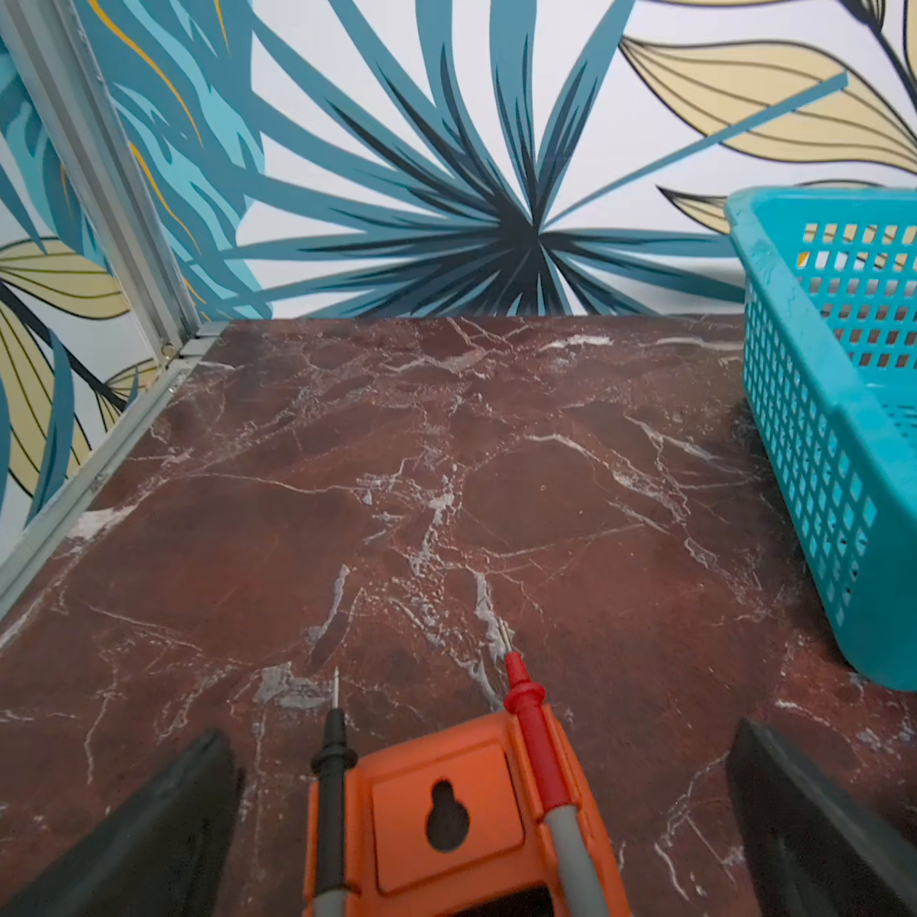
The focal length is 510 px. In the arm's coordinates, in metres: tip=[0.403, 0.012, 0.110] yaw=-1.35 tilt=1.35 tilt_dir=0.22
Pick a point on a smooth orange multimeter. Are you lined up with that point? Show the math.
Smooth orange multimeter: at (443, 819)
Spot straight below the gripper: (483, 853)
Gap right in the picture: about -0.011 m
Gap up in the picture: about 0.009 m
Picture right, in the arm's axes = (cos(yaw), sin(yaw)) = (cos(-1.35), sin(-1.35)) = (0.219, -0.976)
Picture up, in the arm's axes = (-sin(yaw), cos(yaw)) = (0.976, 0.219)
Move = gap right * picture right + gap up * picture up = -0.011 * (0.219, -0.976) + 0.009 * (0.976, 0.219) = (0.006, 0.013) m
New position = tip + move = (0.403, 0.012) + (0.006, 0.013) = (0.409, 0.025) m
Length of the move = sqrt(0.006^2 + 0.013^2) = 0.014 m
Lined up (within 0.02 m)? 0.014 < 0.02, so yes
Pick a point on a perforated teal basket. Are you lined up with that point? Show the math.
Perforated teal basket: at (798, 444)
Spot straight below the gripper: (483, 853)
Gap right in the picture: about 0.137 m
Gap up in the picture: about 0.135 m
Picture right, in the arm's axes = (cos(yaw), sin(yaw)) = (cos(-1.35), sin(-1.35)) = (0.219, -0.976)
Picture up, in the arm's axes = (-sin(yaw), cos(yaw)) = (0.976, 0.219)
Move = gap right * picture right + gap up * picture up = 0.137 * (0.219, -0.976) + 0.135 * (0.976, 0.219) = (0.162, -0.104) m
New position = tip + move = (0.403, 0.012) + (0.162, -0.104) = (0.565, -0.092) m
Length of the move = sqrt(0.162^2 + (-0.104)^2) = 0.193 m
Lined up (within 0.02 m)? 0.193 >= 0.02, so no
